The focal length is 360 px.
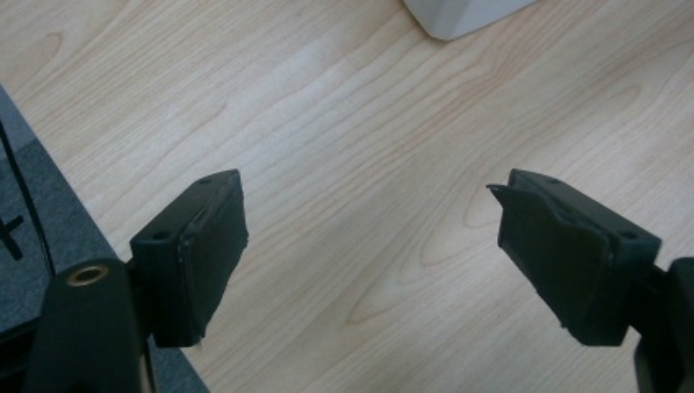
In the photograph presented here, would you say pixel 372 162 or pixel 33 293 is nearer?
pixel 372 162

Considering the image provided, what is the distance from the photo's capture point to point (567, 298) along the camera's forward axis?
0.079 m

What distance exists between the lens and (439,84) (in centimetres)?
19.9

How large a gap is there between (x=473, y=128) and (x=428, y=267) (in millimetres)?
80

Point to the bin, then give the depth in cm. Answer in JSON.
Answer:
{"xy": [462, 18], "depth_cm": 17.9}

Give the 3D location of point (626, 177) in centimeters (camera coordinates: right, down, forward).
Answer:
(15.1, -1.0, 19.0)

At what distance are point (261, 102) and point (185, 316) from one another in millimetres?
145

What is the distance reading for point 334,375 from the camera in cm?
17.1

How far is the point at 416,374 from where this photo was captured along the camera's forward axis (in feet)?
0.564

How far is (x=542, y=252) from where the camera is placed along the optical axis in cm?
8.7

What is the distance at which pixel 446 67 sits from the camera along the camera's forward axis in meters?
0.200

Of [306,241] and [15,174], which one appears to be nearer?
[306,241]

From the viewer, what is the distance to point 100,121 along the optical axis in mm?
193

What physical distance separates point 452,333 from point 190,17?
22.6 centimetres

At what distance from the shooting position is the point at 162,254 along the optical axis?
0.069 m

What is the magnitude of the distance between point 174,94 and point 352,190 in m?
0.113

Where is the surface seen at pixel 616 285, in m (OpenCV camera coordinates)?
(0.053, 0.017, 0.069)

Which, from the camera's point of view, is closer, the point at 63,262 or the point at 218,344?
the point at 218,344
